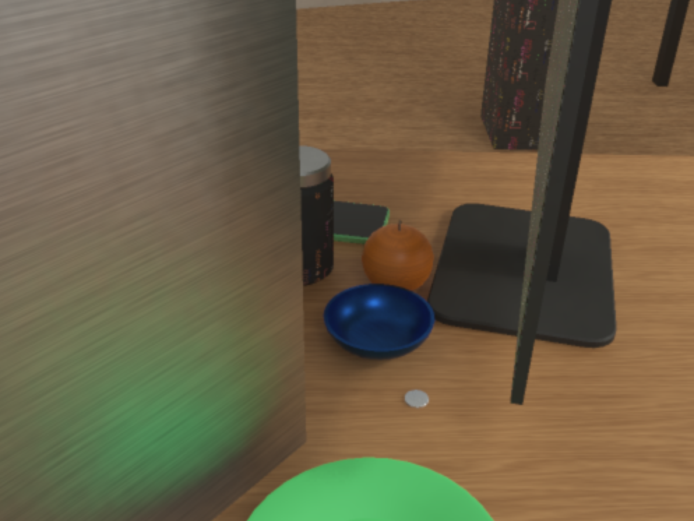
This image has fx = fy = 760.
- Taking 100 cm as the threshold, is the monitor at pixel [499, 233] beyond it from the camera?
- No.
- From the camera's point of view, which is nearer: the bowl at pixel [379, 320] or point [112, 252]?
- Point [112, 252].
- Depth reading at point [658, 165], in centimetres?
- Roughly 95.5 cm.
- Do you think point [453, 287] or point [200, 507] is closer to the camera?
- Point [200, 507].
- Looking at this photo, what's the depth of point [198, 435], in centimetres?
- Roughly 45.4 cm.
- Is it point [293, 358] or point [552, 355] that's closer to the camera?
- Point [293, 358].
